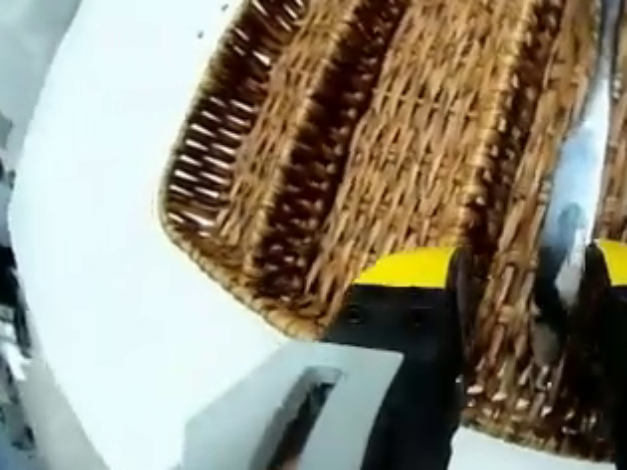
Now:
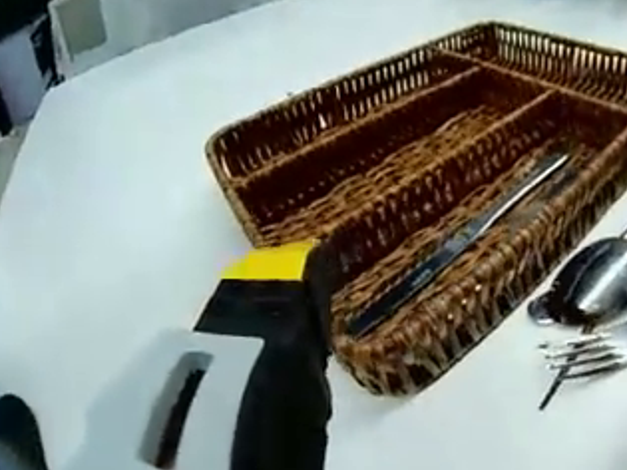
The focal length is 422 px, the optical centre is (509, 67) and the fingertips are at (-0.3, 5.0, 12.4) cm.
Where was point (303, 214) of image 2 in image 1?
[338, 226]
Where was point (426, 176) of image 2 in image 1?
[504, 95]
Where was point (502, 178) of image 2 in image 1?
[568, 15]
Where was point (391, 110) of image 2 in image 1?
out of view
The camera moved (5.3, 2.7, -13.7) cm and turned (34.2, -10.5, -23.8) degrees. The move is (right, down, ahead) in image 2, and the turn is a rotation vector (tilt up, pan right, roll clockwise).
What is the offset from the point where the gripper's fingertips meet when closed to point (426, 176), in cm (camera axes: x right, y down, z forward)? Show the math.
In image 1: (504, 95)
Lens distortion: small
Without the rotation = (504, 95) rotated by (-34.2, 10.5, 23.8) degrees = (514, 403)
Parallax in y = 403 − 176 = 227 px
Pixels from centre = 403 − 67 = 336 px
Depth = (focal length × move down − pixels from centre × move ahead) / parallax = (422 × 2.7 − 336 × (-13.7)) / 227 = (1139.4 − (-4603.2)) / 227 = 5742.6 / 227 = 25.3 cm
Right of the camera ≈ -5.1 cm
Down from the camera ≈ 6.8 cm
From the fingertips = (right, down, depth) − fingertips = (-5.1, 6.8, 25.3) − (-0.3, 5.0, 12.4) = (-4.8, 1.8, 12.9) cm
Would the fingertips close on that exact spot? no
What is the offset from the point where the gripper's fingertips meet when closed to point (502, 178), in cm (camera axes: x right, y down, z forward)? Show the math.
In image 1: (568, 15)
Lens distortion: small
Without the rotation = (568, 15) rotated by (-34.2, 10.5, 23.8) degrees = (624, 335)
Parallax in y = 335 − 178 = 157 px
Pixels from centre = 335 − 67 = 268 px
Depth = (focal length × move down − pixels from centre × move ahead) / parallax = (422 × 2.7 − 268 × (-13.7)) / 157 = (1139.4 − (-3671.6)) / 157 = 4811 / 157 = 30.6 cm
Right of the camera ≈ -0.5 cm
Down from the camera ≈ 8.3 cm
From the fingertips = (right, down, depth) − fingertips = (-0.5, 8.3, 30.6) − (-0.3, 5.0, 12.4) = (-0.2, 3.3, 18.2) cm
Would the fingertips close on that exact spot? no
